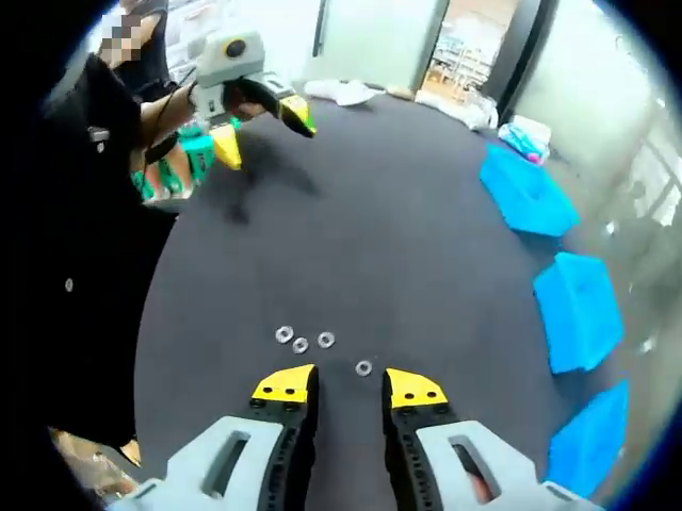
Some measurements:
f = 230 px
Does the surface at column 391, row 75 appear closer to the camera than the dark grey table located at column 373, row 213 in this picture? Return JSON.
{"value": false}
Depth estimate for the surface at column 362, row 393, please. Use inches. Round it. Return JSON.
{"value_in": 5}
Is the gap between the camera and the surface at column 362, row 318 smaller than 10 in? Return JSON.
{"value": true}
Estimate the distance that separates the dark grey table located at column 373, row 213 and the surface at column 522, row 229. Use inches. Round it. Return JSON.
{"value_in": 8}
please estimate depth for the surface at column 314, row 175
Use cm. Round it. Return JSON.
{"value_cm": 22}
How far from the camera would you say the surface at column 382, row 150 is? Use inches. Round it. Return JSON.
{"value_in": 11}
